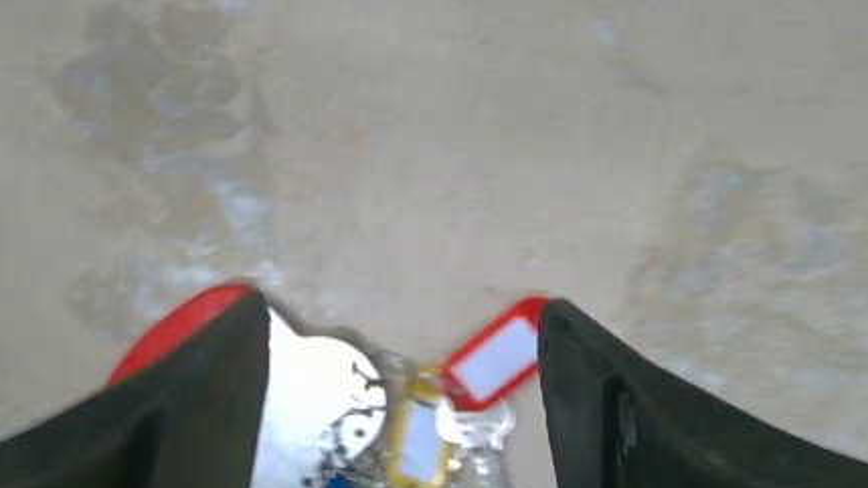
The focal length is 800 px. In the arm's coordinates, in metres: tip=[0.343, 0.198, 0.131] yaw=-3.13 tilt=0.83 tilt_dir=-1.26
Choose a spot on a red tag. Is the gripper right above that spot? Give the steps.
Red tag: pixel (496, 363)
Spot straight below the gripper: (506, 244)
Error right in the image: about -0.002 m
Error up in the image: about -0.039 m
Image right, in the arm's axes = (cos(yaw), sin(yaw)) = (cos(-3.13), sin(-3.13)) = (-1.000, -0.012)
Image up, in the arm's axes = (-sin(yaw), cos(yaw)) = (0.012, -1.000)
Move = error right * image right + error up * image up = -0.002 * (-1.000, -0.012) + (-0.039) * (0.012, -1.000) = (0.002, 0.039) m
New position = tip + move = (0.343, 0.198) + (0.002, 0.039) = (0.345, 0.237) m
Distance to move = sqrt(0.002^2 + 0.039^2) = 0.039 m
Lined up (within 0.02 m)? 0.039 >= 0.02, so no
